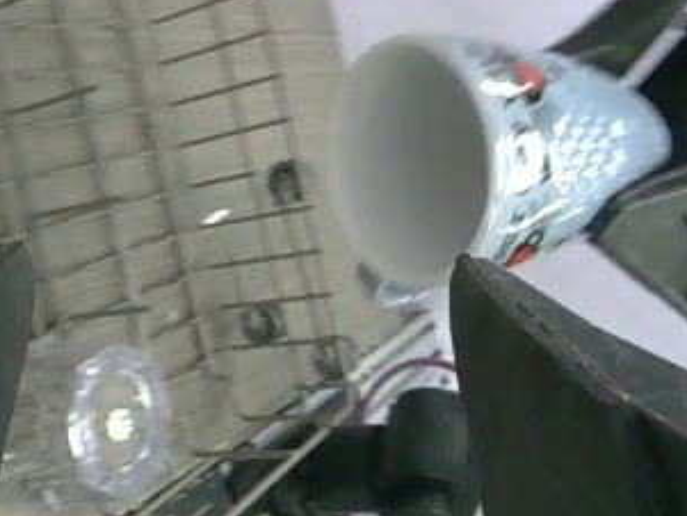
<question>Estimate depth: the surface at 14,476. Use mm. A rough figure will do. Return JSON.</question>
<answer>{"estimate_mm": 411}</answer>
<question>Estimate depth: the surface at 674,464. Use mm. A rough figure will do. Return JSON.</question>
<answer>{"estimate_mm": 76}</answer>
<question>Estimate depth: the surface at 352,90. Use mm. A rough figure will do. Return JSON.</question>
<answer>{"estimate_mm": 253}</answer>
